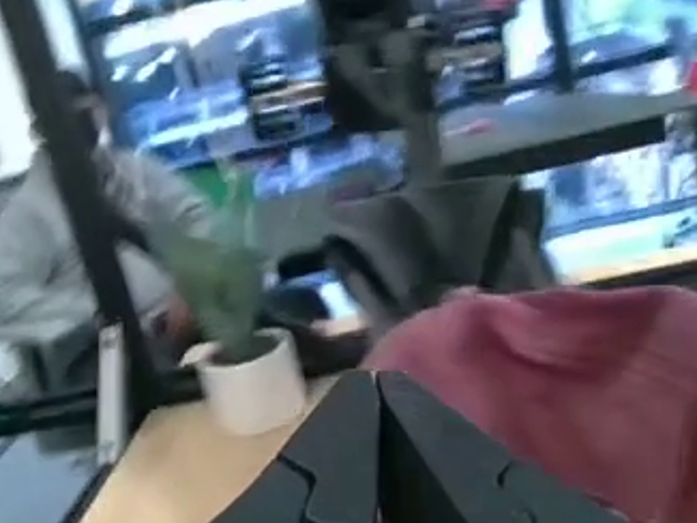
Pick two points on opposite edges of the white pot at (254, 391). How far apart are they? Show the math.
Physical size ≈ 9.8 cm
Edge pixels: (204, 396), (299, 370)
Size in pixels = √((299 - 204)² + (396 - 370)²) = 98 px
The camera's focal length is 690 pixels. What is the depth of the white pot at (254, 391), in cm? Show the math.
Depth = focal length · physical size / size in pixels = 690 · 9.8 / 98 = 69.0 cm
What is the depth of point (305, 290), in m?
1.122
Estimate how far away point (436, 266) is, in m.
0.571
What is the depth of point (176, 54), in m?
3.858
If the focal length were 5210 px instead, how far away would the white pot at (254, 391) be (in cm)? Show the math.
Depth = focal length · physical size / size in pixels = 5210 · 9.8 / 98 = 521.0 cm
